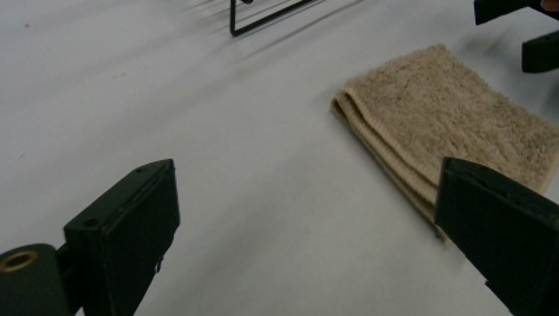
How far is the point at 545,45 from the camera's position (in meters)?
0.191

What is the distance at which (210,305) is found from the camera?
133 mm

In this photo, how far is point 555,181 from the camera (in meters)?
0.209

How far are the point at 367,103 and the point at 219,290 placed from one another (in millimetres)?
140

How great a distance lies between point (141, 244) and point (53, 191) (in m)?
0.111

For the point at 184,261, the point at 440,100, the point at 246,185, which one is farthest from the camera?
the point at 440,100

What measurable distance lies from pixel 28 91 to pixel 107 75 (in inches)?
1.76

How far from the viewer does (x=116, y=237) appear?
63 millimetres

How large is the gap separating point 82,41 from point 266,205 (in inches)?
6.98

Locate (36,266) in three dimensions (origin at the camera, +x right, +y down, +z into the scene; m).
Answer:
(-0.047, 0.021, 0.057)

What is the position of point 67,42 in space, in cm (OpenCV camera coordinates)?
(-14.8, -8.1, 20.5)

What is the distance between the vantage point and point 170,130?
0.180 metres

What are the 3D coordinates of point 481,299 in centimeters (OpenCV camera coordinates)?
(10.3, 7.3, 15.5)

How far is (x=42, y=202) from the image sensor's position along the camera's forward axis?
0.144 m

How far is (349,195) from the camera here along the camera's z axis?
0.579ft

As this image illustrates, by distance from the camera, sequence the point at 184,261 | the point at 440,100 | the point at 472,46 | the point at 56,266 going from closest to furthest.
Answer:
1. the point at 56,266
2. the point at 184,261
3. the point at 440,100
4. the point at 472,46

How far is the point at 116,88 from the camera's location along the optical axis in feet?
0.627

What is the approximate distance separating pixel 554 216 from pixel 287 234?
112mm

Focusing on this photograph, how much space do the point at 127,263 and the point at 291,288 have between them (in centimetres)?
9.4

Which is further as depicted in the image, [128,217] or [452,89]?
[452,89]

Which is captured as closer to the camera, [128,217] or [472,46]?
[128,217]

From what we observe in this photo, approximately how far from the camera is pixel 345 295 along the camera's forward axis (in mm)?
145

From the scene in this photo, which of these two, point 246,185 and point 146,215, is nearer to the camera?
point 146,215
